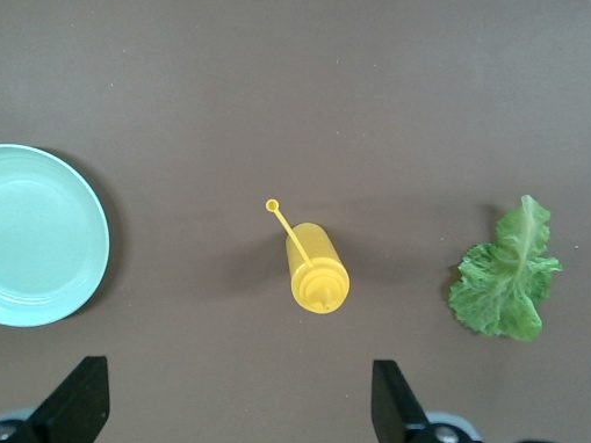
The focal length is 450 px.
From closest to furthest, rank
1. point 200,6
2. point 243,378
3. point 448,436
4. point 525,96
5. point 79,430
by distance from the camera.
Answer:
point 448,436 → point 79,430 → point 200,6 → point 525,96 → point 243,378

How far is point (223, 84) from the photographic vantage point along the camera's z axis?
0.47m

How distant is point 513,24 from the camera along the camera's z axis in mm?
470

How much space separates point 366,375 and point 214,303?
200mm

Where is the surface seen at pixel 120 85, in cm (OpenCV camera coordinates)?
(-18.5, -14.4, 45.9)

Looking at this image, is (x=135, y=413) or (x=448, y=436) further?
(x=135, y=413)

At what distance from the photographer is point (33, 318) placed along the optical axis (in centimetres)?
48.5

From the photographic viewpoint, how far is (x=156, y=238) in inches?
19.46

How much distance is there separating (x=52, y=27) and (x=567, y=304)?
0.65 m

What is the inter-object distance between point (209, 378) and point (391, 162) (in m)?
0.33

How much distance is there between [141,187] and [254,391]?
27.4cm

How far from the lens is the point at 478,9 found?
1.527ft

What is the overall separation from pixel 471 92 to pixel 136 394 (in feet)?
1.69

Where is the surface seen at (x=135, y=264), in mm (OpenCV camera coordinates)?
(-180, 49, 499)

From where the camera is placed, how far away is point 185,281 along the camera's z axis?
1.660 feet

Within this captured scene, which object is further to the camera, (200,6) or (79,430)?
(200,6)

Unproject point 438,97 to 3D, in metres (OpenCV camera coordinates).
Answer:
(0.152, -0.132, 0.481)

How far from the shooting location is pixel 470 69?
477 millimetres

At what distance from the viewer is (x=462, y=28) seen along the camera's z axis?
18.44 inches

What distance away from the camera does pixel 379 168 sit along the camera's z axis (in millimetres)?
493

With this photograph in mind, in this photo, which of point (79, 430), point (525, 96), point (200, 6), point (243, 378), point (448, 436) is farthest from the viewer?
point (243, 378)

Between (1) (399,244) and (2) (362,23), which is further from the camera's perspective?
(1) (399,244)

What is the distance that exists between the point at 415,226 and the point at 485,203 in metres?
0.08
